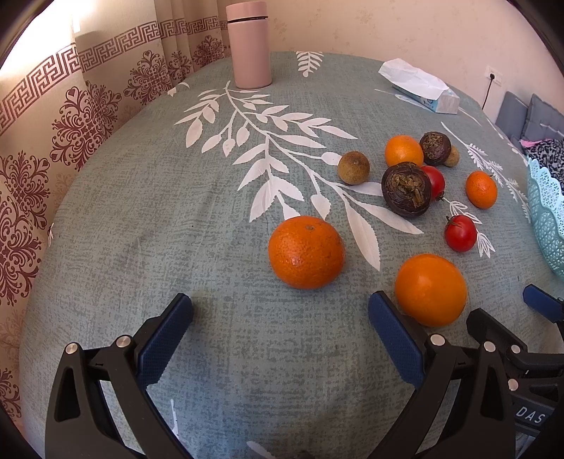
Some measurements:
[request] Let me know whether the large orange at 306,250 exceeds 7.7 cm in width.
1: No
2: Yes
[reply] 1
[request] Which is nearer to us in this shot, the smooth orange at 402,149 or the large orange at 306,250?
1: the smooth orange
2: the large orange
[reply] 2
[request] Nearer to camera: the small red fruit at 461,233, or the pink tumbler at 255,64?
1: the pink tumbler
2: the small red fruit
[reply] 2
